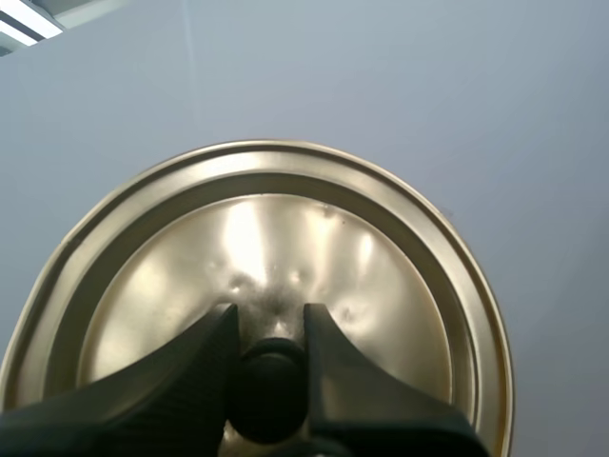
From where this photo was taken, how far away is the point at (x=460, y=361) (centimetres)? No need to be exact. About 14 centimetres
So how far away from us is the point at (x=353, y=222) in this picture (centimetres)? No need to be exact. About 15 centimetres
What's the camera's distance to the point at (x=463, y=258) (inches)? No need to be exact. About 5 inches
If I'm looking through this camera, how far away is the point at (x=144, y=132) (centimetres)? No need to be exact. About 33 centimetres
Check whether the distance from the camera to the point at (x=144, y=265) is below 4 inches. Nope
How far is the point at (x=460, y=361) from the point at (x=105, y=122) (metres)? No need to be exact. About 0.34 metres
